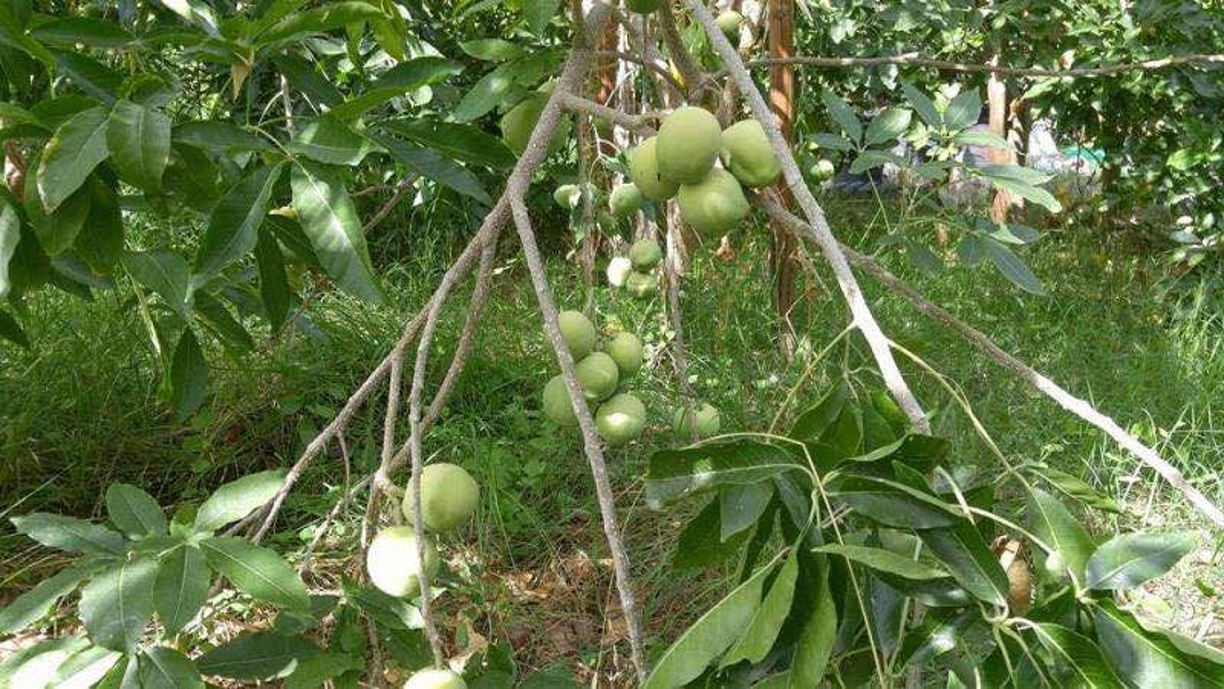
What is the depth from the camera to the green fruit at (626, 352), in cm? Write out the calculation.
Edges: (614, 333), (636, 372)
Real size across the view ≈ 6.2 cm
Size in pixels = √((636 − 614)² + (372 − 333)²) = 45 px
Focal length ≈ 1020 px
Distance = focal length × real size / size in pixels = 1020 × 6.2 / 45 = 140.5 cm
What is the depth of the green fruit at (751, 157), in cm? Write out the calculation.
Edges: (733, 123), (765, 187)
Real size across the view ≈ 8.4 cm
Size in pixels = √((765 − 733)² + (187 − 123)²) = 72 px
Distance = focal length × real size / size in pixels = 1020 × 8.4 / 72 = 119.0 cm
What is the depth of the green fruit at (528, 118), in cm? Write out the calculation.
Edges: (499, 124), (569, 123)
Real size across the view ≈ 10.3 cm
Size in pixels = √((569 − 499)² + (124 − 123)²) = 70 px
Distance = focal length × real size / size in pixels = 1020 × 10.3 / 70 = 150.1 cm
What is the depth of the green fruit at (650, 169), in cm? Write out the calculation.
Edges: (637, 144), (664, 201)
Real size across the view ≈ 7.8 cm
Size in pixels = √((664 − 637)² + (201 − 144)²) = 63 px
Distance = focal length × real size / size in pixels = 1020 × 7.8 / 63 = 126.3 cm
